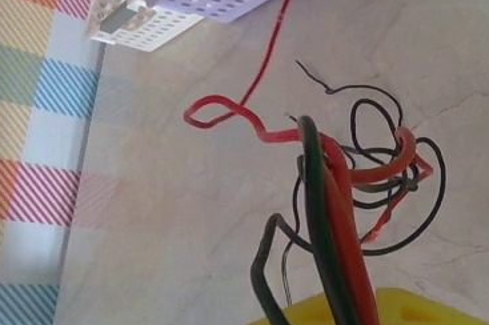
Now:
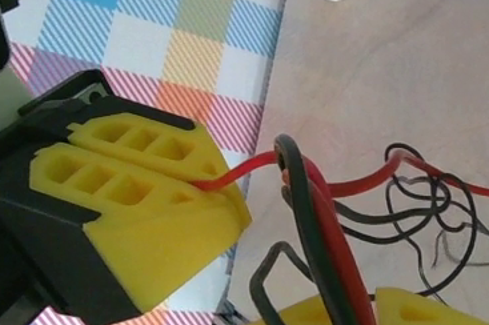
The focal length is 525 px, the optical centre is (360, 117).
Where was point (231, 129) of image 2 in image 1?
[43, 200]
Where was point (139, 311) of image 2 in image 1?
moved
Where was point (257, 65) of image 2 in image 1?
[73, 128]
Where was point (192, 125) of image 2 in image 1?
moved
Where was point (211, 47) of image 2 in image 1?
[15, 111]
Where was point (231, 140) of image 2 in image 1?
[43, 212]
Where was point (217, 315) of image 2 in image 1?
out of view
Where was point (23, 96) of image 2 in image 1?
out of view
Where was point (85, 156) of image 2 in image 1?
out of view
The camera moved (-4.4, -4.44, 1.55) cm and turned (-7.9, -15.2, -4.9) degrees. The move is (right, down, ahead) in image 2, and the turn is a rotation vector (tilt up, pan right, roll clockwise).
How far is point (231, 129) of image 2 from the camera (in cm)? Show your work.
Same point in image 1: (43, 200)
Lens distortion: small
Without the rotation = (43, 200) rotated by (7.9, 15.2, 4.9) degrees = (210, 103)
Parallax in y = 103 − 129 = -26 px
Pixels from centre = 103 − 117 = -14 px
Depth = (focal length × move down − pixels from centre × move ahead) ÷ parallax = (525 × (-4.44) − (-14) × 1.55) ÷ (-26) = (-2331 − (-21.7)) ÷ (-26) = -2309.3 ÷ (-26) = 88.8 cm
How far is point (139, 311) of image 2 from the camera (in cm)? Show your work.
Same point in image 1: it moved, so can't triangulate
Depth ≈ 15.1 cm
